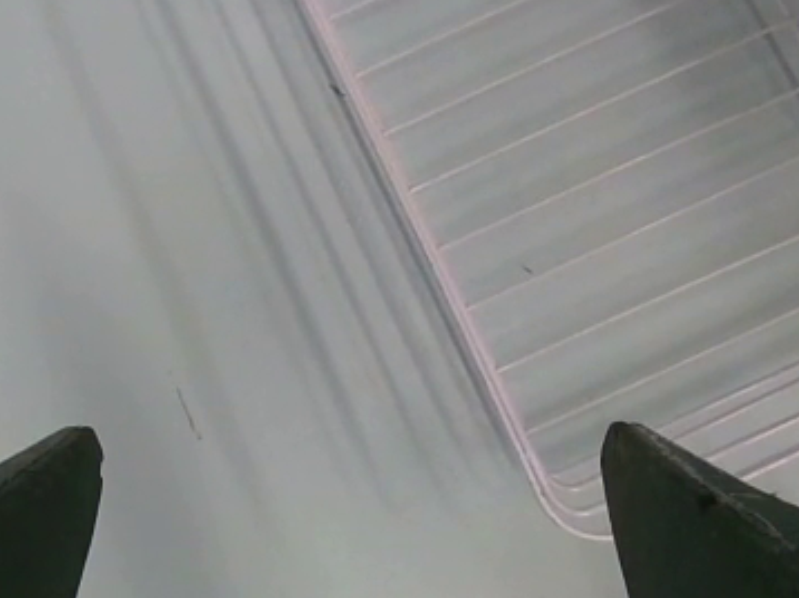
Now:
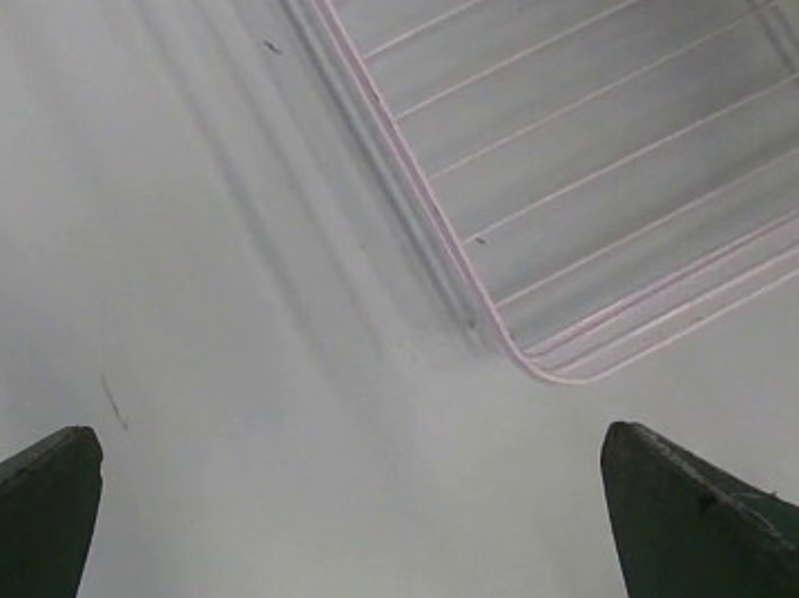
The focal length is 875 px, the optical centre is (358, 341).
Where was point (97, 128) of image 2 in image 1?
[176, 168]
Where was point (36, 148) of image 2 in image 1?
[122, 186]
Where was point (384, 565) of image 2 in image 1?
[431, 573]
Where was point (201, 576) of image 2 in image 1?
[264, 578]
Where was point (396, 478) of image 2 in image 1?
[443, 493]
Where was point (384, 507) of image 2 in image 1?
[432, 519]
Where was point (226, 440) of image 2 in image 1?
[288, 454]
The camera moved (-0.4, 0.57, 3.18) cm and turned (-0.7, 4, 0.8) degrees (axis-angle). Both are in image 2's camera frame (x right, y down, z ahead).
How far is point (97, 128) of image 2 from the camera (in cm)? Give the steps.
In image 1: (176, 168)
Lens distortion: small
With the camera's turn undone = (176, 168) rotated by (0.7, -4, -0.8) degrees = (108, 157)
Shift in y = 157 - 128 = 29 px
Pixels from centre = 157 - 341 = -184 px
Depth = (focal length * move down - pixels from centre * move ahead) / shift = (875 * 0.57 - (-184) * 3.18) / 29 = (498.75 - (-585.12)) / 29 = 1083.87 / 29 = 37.4 cm
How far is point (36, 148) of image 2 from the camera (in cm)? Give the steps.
In image 1: (122, 186)
Lens distortion: small
With the camera's turn undone = (122, 186) rotated by (0.7, -4, -0.8) degrees = (52, 175)
Shift in y = 175 - 148 = 27 px
Pixels from centre = 175 - 341 = -166 px
Depth = (focal length * move down - pixels from centre * move ahead) / shift = (875 * 0.57 - (-166) * 3.18) / 27 = (498.75 - (-527.88)) / 27 = 1026.63 / 27 = 38.0 cm
